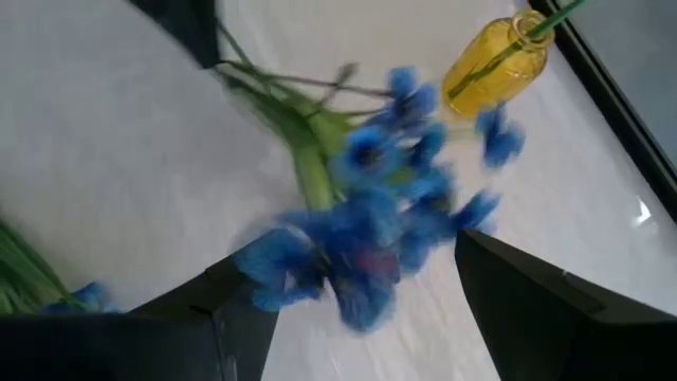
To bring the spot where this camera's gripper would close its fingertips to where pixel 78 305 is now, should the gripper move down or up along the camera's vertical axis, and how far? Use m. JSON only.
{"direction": "down", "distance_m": 0.060}

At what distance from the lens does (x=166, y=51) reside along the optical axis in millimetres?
326

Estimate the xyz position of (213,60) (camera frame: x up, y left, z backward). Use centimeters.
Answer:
(8.7, 8.2, -22.8)

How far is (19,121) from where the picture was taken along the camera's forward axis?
286mm

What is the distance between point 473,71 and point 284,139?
18.2cm

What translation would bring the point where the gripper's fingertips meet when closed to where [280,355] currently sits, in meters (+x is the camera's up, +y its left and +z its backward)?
(-0.108, 0.054, -0.159)

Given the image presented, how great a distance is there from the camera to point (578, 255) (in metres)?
0.333

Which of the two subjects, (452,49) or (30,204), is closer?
(30,204)

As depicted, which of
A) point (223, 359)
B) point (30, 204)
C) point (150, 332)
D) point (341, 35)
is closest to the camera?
point (150, 332)

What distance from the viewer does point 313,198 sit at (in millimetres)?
302

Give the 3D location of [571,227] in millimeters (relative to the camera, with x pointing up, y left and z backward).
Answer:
(-35, -234, -341)

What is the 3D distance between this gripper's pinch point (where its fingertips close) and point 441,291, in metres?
0.221

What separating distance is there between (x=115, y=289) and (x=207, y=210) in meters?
0.089

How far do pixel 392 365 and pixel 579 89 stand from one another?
367 millimetres

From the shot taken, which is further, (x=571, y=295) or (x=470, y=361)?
(x=470, y=361)

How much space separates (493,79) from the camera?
0.976 ft

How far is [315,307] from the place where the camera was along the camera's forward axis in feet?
0.925

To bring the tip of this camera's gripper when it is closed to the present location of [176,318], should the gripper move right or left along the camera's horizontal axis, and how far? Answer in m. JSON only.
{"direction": "left", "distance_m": 0.037}

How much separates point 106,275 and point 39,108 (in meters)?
0.158

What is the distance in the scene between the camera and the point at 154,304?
0.203 feet

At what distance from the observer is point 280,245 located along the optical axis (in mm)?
98

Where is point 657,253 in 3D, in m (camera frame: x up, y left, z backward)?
(-0.062, -0.326, -0.348)

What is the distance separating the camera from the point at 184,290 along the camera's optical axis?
0.218ft

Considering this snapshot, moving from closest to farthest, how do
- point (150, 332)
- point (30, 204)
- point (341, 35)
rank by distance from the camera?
point (150, 332) < point (30, 204) < point (341, 35)

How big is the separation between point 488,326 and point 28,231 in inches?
12.88

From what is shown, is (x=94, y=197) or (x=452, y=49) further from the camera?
(x=452, y=49)

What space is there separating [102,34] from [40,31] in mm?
50
